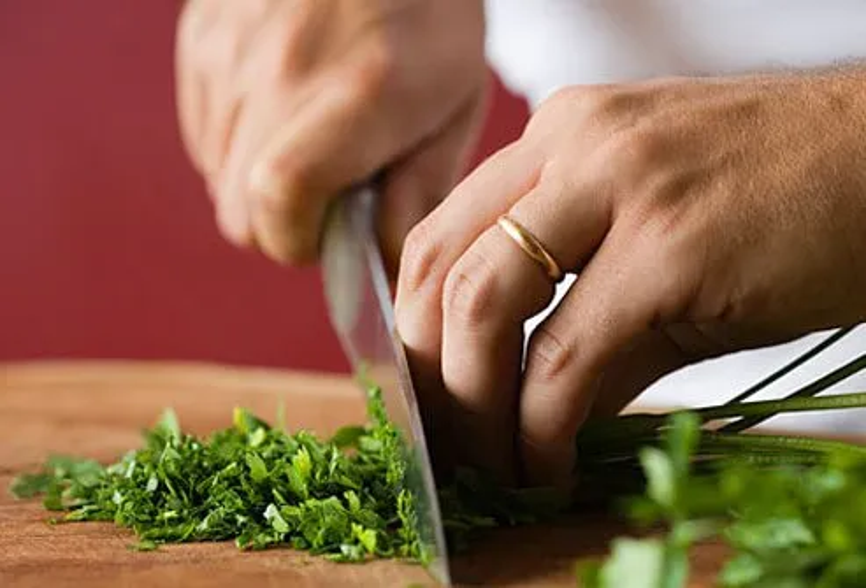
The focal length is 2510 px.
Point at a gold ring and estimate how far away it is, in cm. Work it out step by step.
Position in the image: (531, 246)
Edge pixels: (501, 216), (561, 278)
Size in the image = √((561 − 501)² + (278 − 216)²) = 86 px
Real size ≈ 2.1 cm
Distance = focal length × real size / size in the image = 2510 × 2.1 / 86 = 61.3 cm
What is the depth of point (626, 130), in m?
0.618
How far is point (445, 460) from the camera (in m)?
0.657
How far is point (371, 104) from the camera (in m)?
0.836
